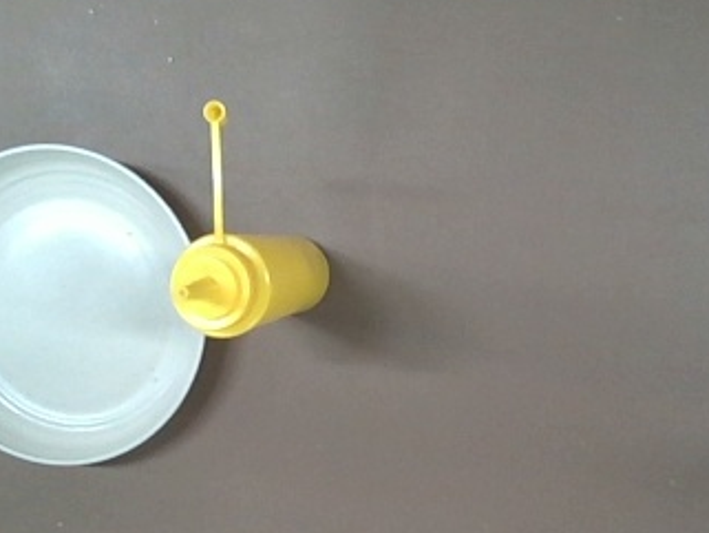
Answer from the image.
[INFO] 3D distance between the spot at (85, 189) and the spot at (557, 63): 29.2 cm.
[INFO] viewer distance to the spot at (149, 412): 52.5 cm.
[INFO] 3D dist the spot at (104, 496) to the spot at (149, 412): 7.5 cm.
[INFO] measured distance the spot at (440, 91) to the spot at (131, 529): 33.8 cm.
[INFO] the spot at (131, 529) depth (from camera): 54.8 cm.
